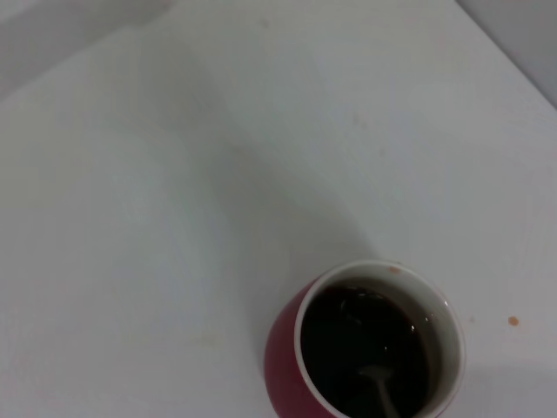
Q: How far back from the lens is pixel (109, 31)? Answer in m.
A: 0.402 meters
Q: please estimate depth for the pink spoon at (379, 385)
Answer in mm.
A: 298 millimeters
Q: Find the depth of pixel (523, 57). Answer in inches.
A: 17.2 inches
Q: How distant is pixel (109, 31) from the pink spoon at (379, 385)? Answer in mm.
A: 316 millimeters
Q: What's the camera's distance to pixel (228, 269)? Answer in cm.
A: 33.2 centimeters
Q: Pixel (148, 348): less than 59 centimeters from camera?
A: Yes
